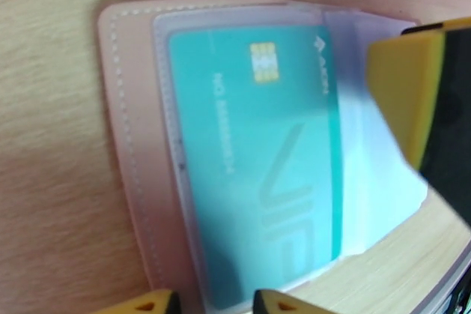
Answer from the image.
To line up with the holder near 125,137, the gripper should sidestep left.
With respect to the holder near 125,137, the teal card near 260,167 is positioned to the right in the frame.
